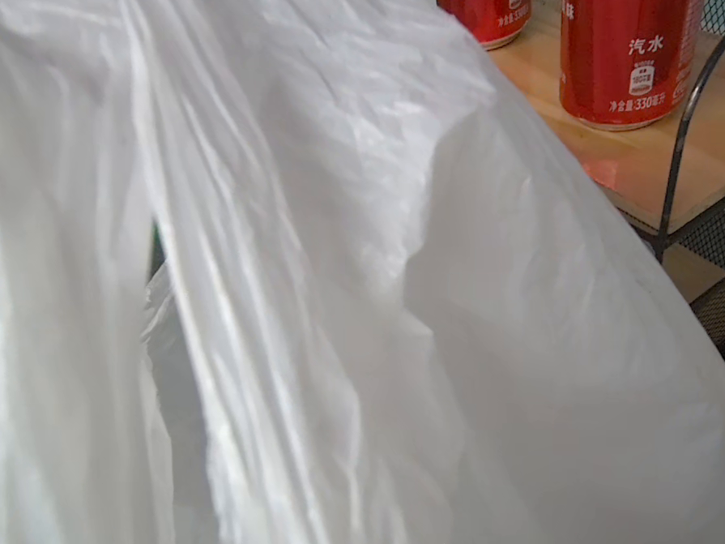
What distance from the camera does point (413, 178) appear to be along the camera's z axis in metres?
0.076

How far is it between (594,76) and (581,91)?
0.013m

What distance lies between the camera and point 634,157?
27.7cm

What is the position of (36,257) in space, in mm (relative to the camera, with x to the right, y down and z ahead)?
(-33, -1, 58)

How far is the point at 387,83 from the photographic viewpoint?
0.268 feet

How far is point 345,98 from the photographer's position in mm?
79

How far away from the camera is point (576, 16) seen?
27.0 cm

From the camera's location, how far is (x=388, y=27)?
0.286 feet

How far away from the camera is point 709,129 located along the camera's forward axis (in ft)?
0.910

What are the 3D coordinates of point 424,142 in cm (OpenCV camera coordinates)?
(0.9, -1.7, 7.7)

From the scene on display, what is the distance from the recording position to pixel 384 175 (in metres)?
0.076

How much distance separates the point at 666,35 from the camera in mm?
255

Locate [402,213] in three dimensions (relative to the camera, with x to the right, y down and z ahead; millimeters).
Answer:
(6, -7, 75)
